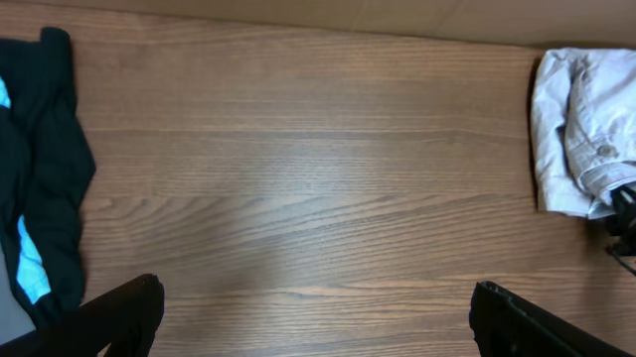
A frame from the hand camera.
What lateral correction lines the TCP up with the black garment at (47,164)?
(A) 12.3 inches left (B) 12.3 inches right
=> A
How far ahead of your fingertips is the black garment, counting only the way the gripper faces?
(A) 10.5 inches (B) 6.2 inches
=> A
